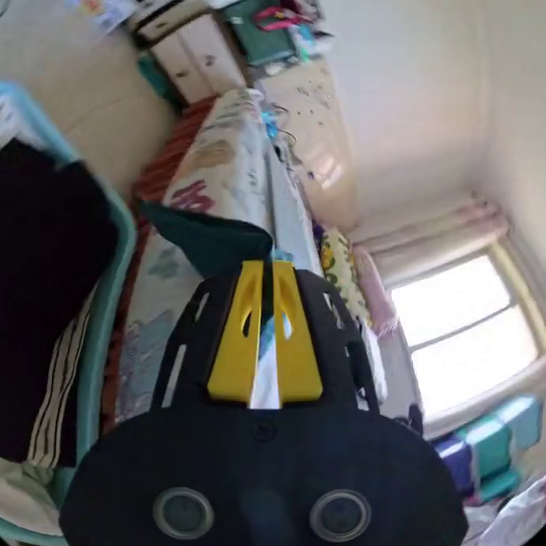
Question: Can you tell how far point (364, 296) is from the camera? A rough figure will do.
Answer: 175 centimeters.

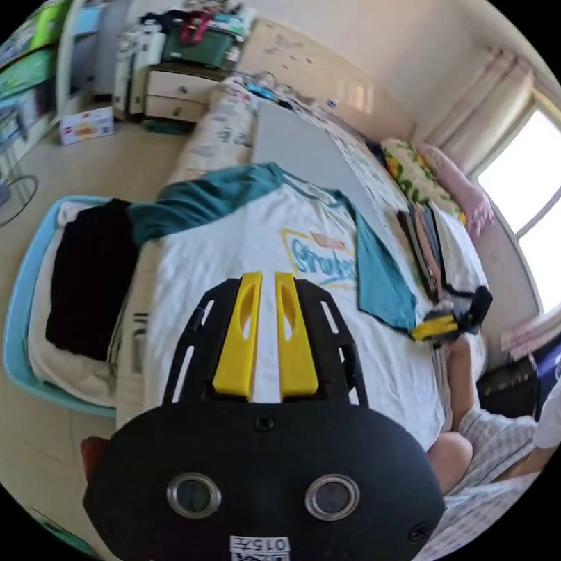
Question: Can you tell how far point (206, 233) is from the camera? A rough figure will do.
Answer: 28 centimeters.

